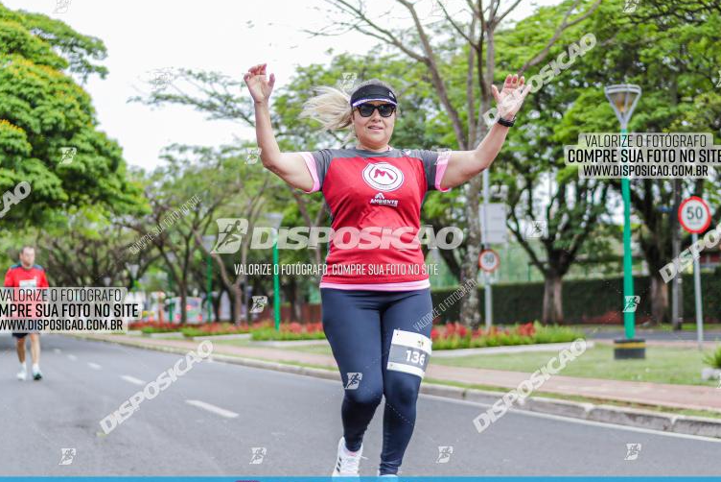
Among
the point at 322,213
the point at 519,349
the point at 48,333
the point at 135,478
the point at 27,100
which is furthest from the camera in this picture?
the point at 48,333

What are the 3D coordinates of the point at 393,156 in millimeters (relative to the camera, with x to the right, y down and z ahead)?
(155, -394, 4181)

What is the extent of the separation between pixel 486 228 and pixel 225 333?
50.0 feet

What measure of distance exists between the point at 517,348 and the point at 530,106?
1526 centimetres

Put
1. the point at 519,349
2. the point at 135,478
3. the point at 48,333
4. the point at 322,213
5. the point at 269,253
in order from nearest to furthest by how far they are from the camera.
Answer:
the point at 135,478, the point at 519,349, the point at 322,213, the point at 48,333, the point at 269,253

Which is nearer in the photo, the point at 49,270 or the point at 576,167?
the point at 576,167

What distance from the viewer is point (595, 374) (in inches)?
493

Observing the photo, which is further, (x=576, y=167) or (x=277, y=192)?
(x=277, y=192)

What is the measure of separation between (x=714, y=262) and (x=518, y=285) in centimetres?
1212

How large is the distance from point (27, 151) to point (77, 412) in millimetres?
17733

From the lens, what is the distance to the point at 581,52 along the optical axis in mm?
14728

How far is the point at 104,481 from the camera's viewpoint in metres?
5.65

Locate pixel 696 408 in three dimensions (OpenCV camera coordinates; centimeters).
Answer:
(311, 155, 825)

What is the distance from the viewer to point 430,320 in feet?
13.5

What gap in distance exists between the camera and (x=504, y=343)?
19.0 m

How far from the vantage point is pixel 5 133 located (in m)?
24.9

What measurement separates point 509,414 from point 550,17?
24412 millimetres

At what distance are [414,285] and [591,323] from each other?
1430 inches

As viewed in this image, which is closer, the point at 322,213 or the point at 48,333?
the point at 322,213

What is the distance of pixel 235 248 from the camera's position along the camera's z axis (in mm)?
46911

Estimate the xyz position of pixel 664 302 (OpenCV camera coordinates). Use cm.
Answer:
(1114, 227, 3266)

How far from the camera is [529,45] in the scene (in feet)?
99.7

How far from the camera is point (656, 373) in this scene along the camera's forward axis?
12.4 m
